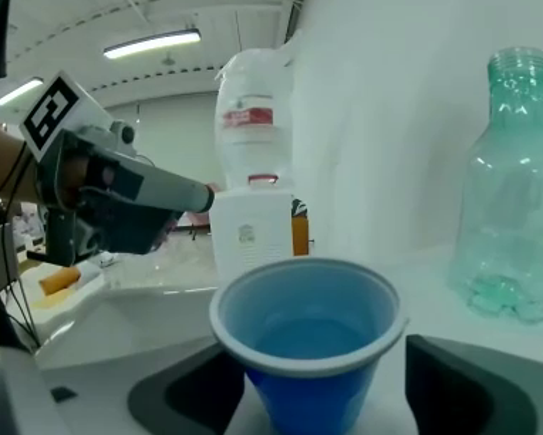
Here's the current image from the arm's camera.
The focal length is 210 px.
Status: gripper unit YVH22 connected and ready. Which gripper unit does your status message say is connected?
The connected gripper unit is YVH22.

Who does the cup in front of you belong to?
I can't tell who owns the cup from a photo.

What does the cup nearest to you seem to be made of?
Plastic

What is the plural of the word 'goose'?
Geese

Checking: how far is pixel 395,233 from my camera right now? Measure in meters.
0.53 m

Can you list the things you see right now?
I see a blue cup with a pale rim, a clear green bottle, a mechanical device with a black-and-white square marker, a white box with a clear, red-labelled container above it, and ceiling lights.

